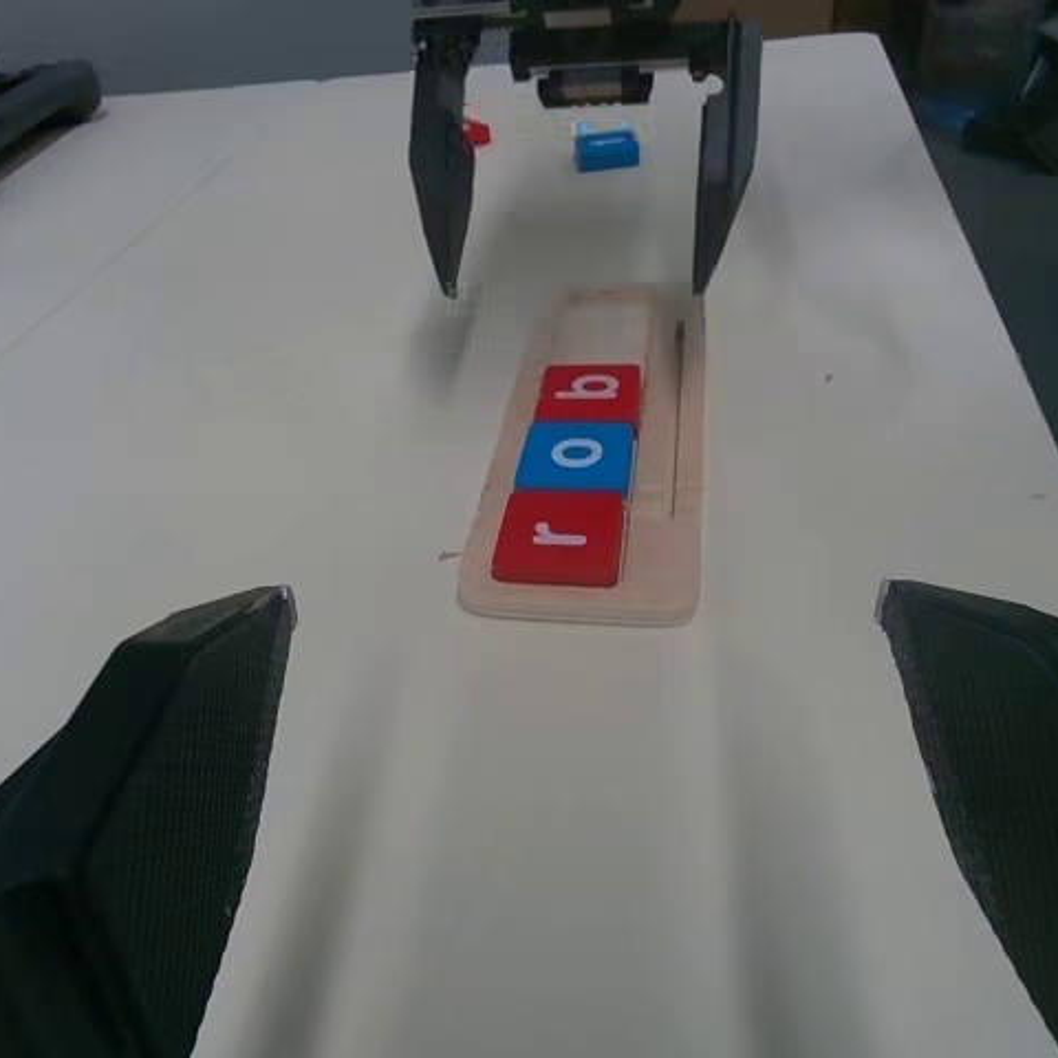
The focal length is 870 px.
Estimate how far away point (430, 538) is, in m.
0.24
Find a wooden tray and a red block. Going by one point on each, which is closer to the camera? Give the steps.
Wooden tray: at (627, 325), depth ≈ 30.5 cm
Red block: at (563, 538), depth ≈ 21.9 cm
Depths: 21.9 < 30.5
Answer: red block
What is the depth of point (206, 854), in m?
0.08
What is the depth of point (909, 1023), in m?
0.14
